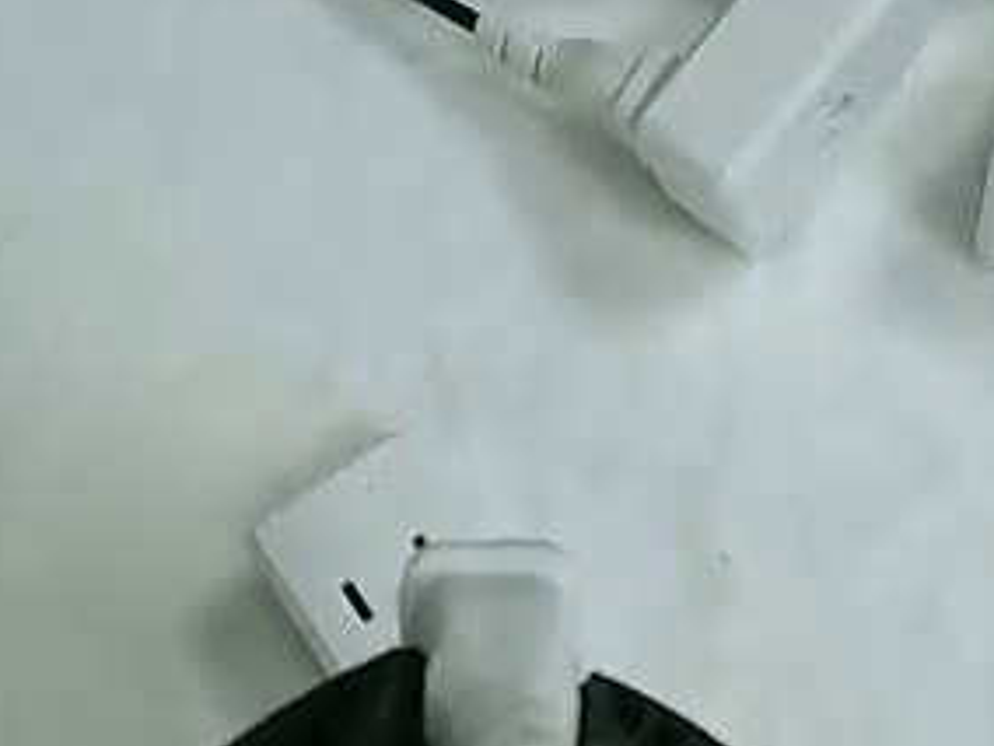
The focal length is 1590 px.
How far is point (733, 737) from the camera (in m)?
0.232
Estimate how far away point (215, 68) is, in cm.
28.4
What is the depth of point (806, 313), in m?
0.256
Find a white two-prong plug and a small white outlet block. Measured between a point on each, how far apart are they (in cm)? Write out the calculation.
White two-prong plug: at (484, 660), depth ≈ 12.9 cm
Small white outlet block: at (334, 562), depth ≈ 22.4 cm
Difference in the image plane ≈ 2.3 cm
Depth difference = 22.4 - 12.9 = 9.5 cm
Distance = √(difference in the image plane² + depth difference²) = √(2.3² + 9.5²) = 9.8 cm
